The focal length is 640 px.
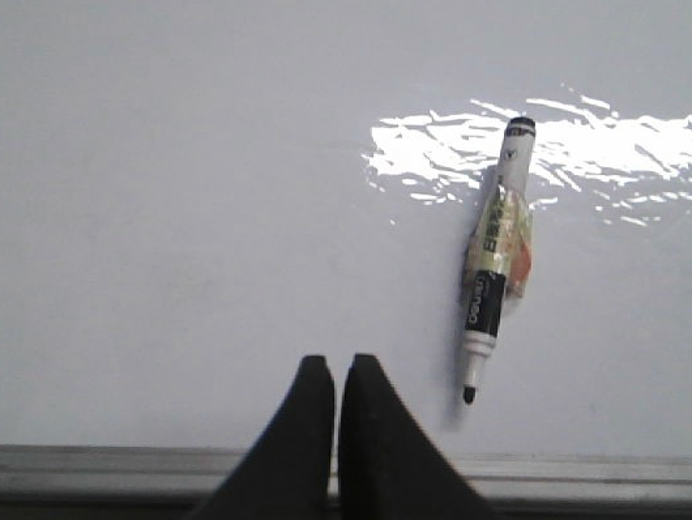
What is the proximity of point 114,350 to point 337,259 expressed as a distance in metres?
0.110

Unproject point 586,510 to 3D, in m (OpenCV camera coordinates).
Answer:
(0.101, 0.104, 0.281)

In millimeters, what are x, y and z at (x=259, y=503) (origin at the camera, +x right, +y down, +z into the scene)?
(-9, 26, 71)

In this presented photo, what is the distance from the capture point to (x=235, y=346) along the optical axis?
11.67 inches

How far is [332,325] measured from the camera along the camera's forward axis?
11.90 inches

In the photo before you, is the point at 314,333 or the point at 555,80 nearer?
the point at 314,333

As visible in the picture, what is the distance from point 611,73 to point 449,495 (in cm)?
33.6

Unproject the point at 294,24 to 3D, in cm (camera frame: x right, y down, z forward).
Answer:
(-2.9, -13.2, 35.5)

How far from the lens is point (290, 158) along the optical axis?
0.329 m

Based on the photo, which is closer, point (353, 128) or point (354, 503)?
point (354, 503)

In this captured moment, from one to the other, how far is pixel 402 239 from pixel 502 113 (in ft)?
0.303

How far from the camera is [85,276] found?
0.995 ft

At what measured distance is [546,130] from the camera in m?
0.341

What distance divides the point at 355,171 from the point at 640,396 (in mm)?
169

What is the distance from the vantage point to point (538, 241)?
1.054 feet

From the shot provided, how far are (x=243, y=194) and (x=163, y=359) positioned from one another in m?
0.088

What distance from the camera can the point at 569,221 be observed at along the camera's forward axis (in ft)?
1.066

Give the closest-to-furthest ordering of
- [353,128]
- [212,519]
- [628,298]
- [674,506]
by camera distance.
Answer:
[212,519] < [674,506] < [628,298] < [353,128]

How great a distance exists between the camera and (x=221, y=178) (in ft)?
1.060

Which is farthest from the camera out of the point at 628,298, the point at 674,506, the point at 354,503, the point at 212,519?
the point at 628,298

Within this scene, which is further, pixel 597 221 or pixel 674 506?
pixel 597 221

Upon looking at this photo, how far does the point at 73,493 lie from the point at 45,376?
0.052 metres

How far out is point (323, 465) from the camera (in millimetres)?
80
